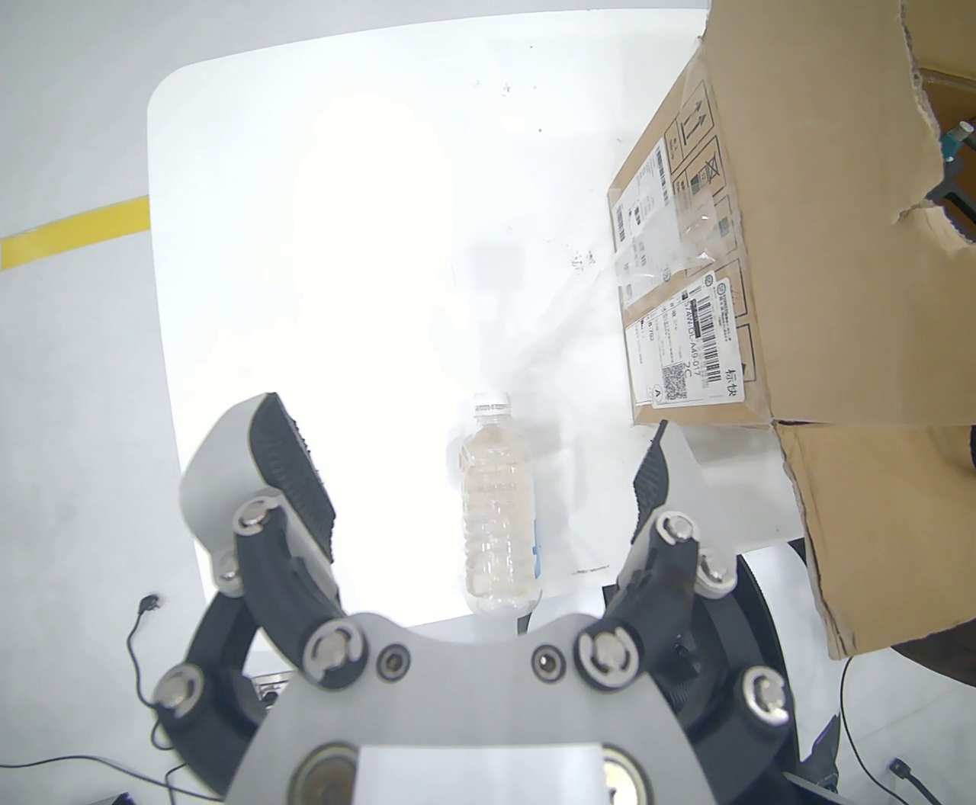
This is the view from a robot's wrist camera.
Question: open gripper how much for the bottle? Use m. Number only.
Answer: 0.056

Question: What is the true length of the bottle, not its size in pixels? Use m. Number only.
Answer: 0.172

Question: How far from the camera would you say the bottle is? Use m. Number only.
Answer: 0.280

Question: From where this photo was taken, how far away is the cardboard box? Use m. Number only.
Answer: 0.136

